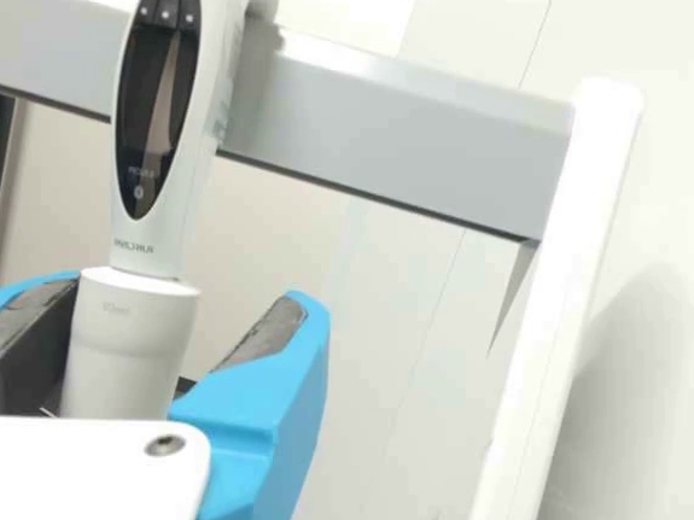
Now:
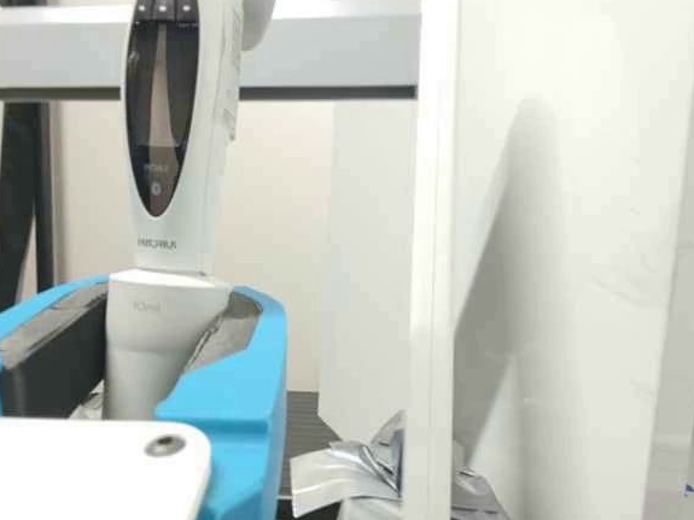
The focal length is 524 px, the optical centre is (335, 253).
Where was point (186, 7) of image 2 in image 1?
moved
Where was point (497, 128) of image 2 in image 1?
[601, 281]
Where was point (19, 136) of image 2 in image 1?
hidden
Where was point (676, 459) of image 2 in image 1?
out of view
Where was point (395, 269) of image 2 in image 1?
[403, 371]
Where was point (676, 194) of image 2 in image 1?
out of view
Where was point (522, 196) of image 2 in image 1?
[613, 388]
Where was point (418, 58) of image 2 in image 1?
[550, 201]
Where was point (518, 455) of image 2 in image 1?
out of view
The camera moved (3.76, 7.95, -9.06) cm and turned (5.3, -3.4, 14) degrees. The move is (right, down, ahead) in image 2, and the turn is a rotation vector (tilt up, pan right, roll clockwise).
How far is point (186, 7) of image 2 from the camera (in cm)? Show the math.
Same point in image 1: it moved, so can't triangulate
Depth ≈ 11.4 cm
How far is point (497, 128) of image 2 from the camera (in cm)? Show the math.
Same point in image 1: (601, 281)
Lens distortion: small
Without the rotation = (601, 281) rotated by (-5.3, 3.4, -14) degrees = (647, 259)
Parallax in x = 647 - 497 = 150 px
Pixels from centre = 647 - 335 = 312 px
Depth = (focal length · move right - pixels from centre · move ahead) / parallax = (524 · 3.76 - 312 · (-9.06)) / 150 = (1970.24 - (-2826.72)) / 150 = 4796.96 / 150 = 32.0 cm
